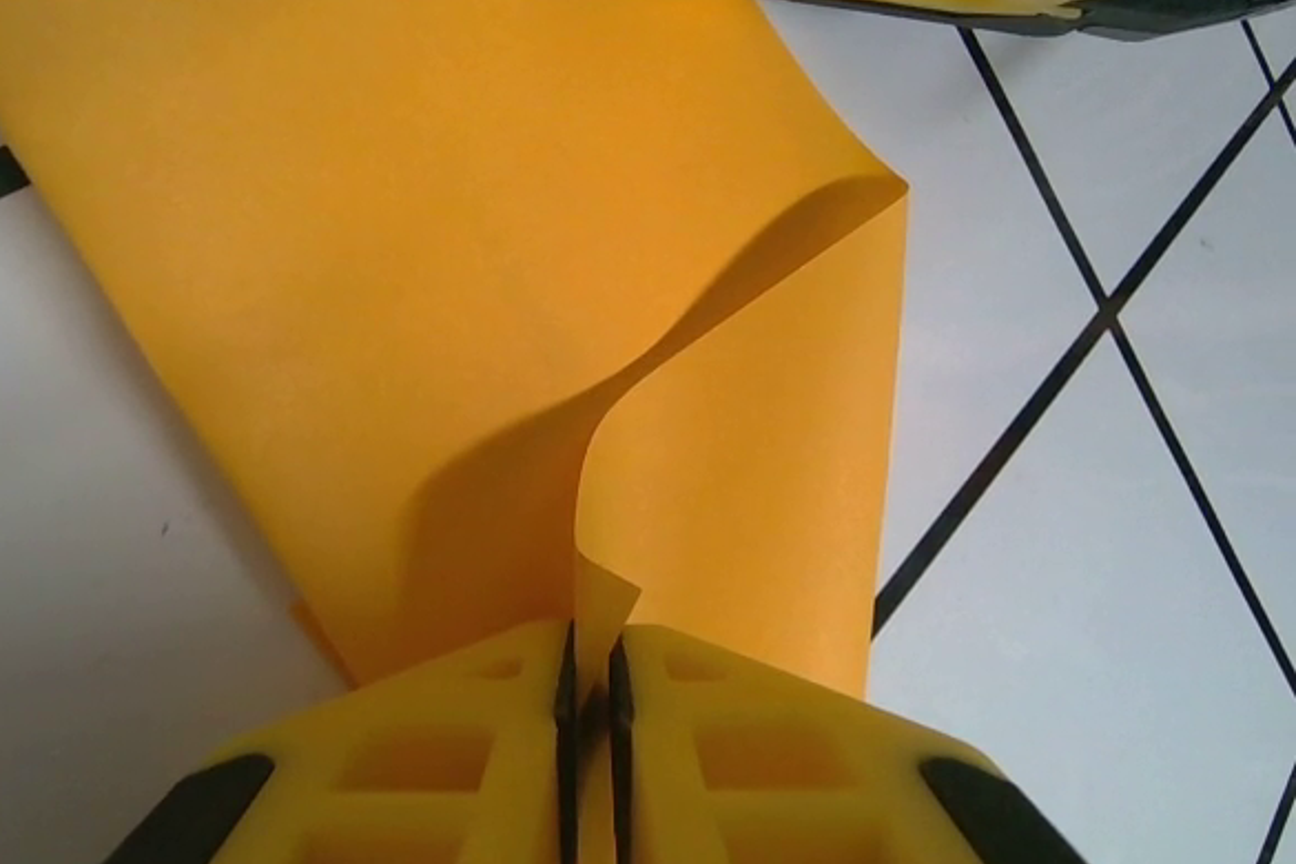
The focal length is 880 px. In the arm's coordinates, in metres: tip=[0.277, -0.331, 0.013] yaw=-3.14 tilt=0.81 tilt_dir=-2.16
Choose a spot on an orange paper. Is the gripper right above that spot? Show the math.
Orange paper: at (481, 227)
Spot straight below the gripper: (596, 663)
Error right in the picture ≈ -0.015 m
Error up in the picture ≈ 0.046 m
Picture right, in the arm's axes = (cos(yaw), sin(yaw)) = (cos(-3.14), sin(-3.14)) = (-1.000, -0.002)
Picture up, in the arm's axes = (-sin(yaw), cos(yaw)) = (0.002, -1.000)
Move = error right * picture right + error up * picture up = -0.015 * (-1.000, -0.002) + 0.046 * (0.002, -1.000) = (0.015, -0.046) m
Goal = tip + move = (0.277, -0.331) + (0.015, -0.046) = (0.292, -0.377) m
Distance to move = sqrt(0.015^2 + (-0.046)^2) = 0.048 m
Lined up (within 0.02 m)? 0.048 >= 0.02, so no
